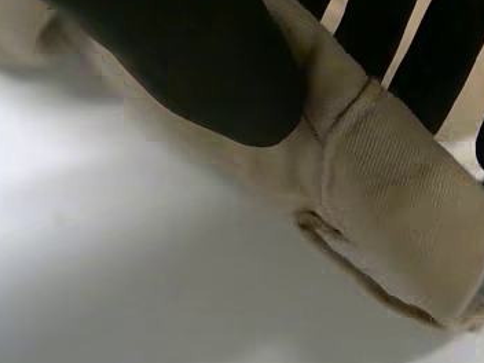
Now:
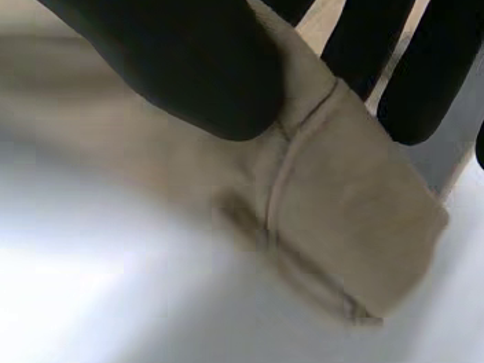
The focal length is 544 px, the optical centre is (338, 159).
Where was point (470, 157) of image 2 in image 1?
out of view
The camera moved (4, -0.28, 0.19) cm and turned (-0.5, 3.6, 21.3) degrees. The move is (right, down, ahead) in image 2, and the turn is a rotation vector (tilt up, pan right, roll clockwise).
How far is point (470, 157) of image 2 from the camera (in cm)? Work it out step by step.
Same point in image 1: out of view, so can't triangulate
Estimated depth ≈ 25.9 cm
